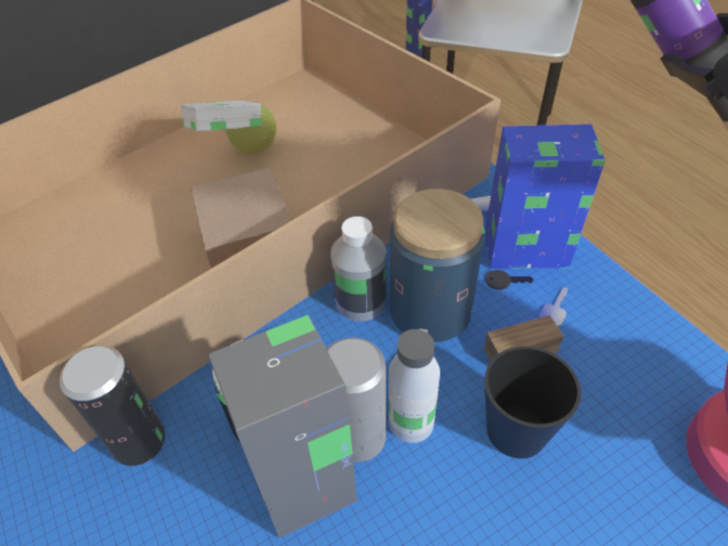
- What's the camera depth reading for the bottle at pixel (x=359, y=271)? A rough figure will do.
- 62 centimeters
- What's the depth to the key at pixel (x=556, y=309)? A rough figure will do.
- 68 centimeters
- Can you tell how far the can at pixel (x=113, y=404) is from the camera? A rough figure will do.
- 50 centimeters
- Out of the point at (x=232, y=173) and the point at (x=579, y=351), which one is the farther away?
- The point at (x=232, y=173)
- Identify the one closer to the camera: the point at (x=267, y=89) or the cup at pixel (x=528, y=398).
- The cup at pixel (x=528, y=398)
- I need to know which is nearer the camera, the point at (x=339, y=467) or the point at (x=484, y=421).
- The point at (x=339, y=467)
